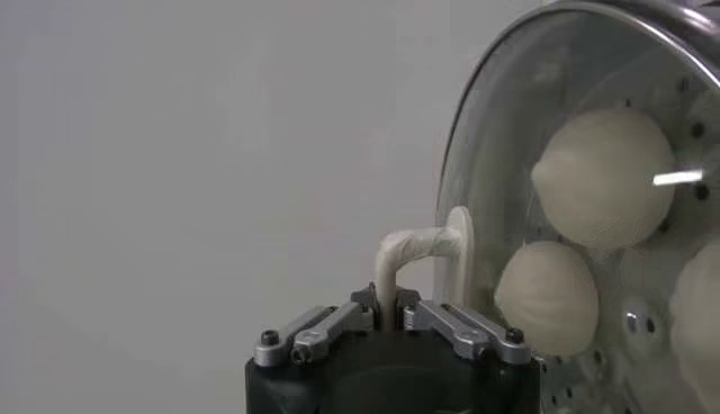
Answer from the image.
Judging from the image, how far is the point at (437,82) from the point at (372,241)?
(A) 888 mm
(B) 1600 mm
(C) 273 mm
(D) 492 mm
C
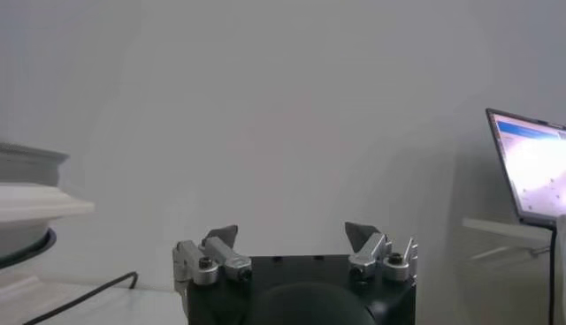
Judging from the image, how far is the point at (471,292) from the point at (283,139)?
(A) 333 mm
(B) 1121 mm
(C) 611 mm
C
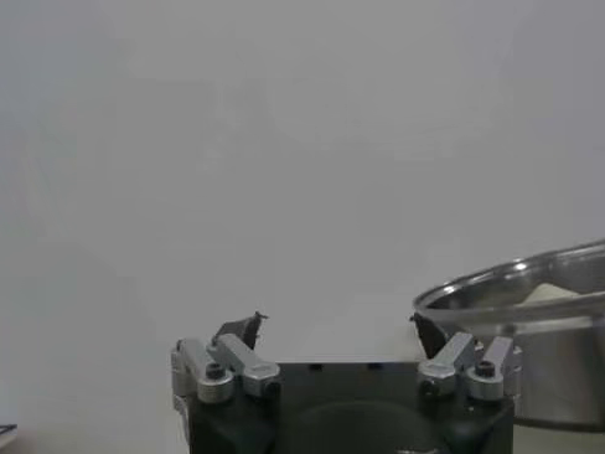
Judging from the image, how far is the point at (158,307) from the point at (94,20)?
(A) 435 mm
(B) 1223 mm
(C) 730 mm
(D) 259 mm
A
